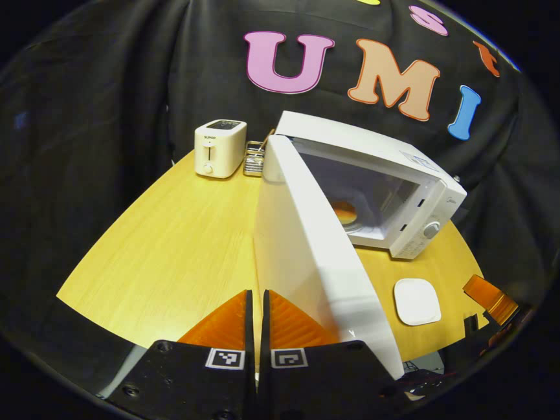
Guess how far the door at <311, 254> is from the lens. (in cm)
13.3 centimetres.
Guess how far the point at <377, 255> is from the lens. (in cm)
43.5 centimetres.
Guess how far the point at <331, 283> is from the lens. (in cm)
11.3 centimetres.
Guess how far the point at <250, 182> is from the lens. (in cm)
60.4 centimetres.
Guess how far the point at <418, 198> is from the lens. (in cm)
33.3 centimetres.
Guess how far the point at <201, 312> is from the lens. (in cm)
26.0 centimetres.
